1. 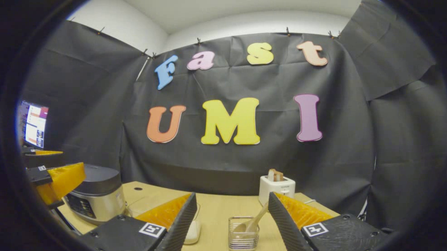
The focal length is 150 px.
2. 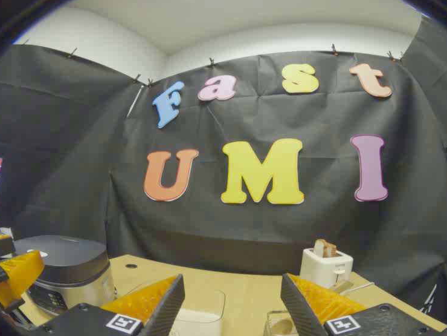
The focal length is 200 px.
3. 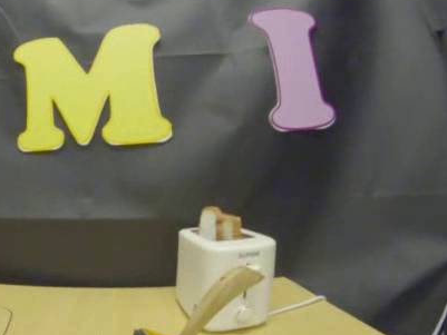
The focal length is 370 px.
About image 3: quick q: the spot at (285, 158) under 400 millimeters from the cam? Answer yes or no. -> No
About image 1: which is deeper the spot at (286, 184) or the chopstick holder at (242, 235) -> spot at (286, 184)
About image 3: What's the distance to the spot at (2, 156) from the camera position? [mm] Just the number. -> 741
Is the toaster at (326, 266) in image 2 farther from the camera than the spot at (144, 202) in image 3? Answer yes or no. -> No
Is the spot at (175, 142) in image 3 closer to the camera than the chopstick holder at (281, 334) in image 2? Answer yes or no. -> No
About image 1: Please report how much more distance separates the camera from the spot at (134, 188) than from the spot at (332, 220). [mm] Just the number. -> 707
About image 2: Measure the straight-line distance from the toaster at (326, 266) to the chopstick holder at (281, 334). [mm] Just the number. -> 315
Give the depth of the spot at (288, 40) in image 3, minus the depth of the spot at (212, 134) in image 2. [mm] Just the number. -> -210
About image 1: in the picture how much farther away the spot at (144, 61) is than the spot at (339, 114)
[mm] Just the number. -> 667
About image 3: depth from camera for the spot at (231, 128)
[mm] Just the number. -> 783
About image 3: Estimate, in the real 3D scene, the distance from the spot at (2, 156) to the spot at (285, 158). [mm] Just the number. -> 647
